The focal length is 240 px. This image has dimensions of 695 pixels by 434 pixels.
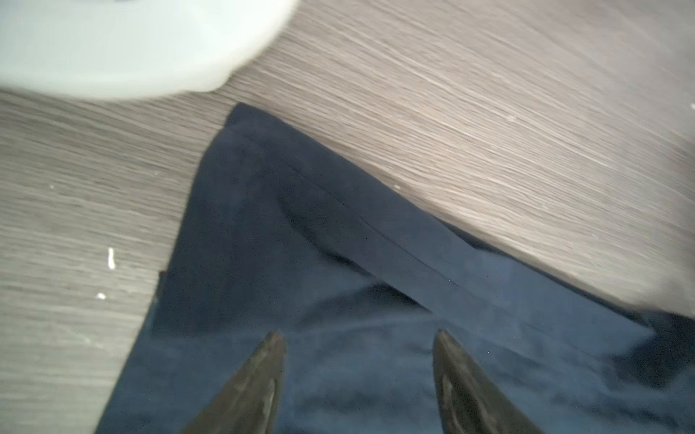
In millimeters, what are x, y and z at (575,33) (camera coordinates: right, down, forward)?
(196, -145, 212)

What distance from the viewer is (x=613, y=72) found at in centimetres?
22.7

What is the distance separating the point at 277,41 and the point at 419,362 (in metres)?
0.212

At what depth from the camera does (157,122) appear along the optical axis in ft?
0.417

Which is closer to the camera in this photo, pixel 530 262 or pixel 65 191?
pixel 65 191

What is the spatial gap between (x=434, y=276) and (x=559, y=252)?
4.91 inches

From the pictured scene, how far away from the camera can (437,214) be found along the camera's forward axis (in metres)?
0.173

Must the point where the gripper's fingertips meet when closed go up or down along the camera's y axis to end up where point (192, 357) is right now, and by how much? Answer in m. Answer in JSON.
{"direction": "down", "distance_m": 0.024}

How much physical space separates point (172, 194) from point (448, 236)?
17.1 cm

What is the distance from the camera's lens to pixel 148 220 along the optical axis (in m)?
0.126

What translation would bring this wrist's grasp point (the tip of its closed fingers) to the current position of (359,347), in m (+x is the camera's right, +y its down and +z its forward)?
(0.006, 0.030, 0.060)

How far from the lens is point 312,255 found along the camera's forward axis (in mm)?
146

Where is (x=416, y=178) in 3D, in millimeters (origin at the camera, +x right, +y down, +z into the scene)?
(45, -21, 169)

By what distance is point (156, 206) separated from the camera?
127mm

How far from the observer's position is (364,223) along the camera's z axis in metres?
0.154

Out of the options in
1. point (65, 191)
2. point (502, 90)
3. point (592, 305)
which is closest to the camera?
point (65, 191)

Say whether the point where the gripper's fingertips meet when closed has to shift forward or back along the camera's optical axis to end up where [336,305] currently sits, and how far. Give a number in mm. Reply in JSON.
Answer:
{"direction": "forward", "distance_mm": 56}

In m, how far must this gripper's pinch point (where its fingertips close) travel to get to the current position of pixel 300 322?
0.058

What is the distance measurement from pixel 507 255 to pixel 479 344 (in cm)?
6.7

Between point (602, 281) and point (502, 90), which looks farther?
point (602, 281)

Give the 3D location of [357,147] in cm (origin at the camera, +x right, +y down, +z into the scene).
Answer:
(0.3, -3.8, 15.7)

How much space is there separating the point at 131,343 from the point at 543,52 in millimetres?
339

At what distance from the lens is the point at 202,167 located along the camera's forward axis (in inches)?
5.22

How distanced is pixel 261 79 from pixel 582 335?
1.028ft

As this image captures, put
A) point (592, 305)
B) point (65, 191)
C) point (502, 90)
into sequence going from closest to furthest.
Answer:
point (65, 191), point (502, 90), point (592, 305)

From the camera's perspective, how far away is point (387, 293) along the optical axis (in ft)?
0.524

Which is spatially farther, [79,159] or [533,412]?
[533,412]
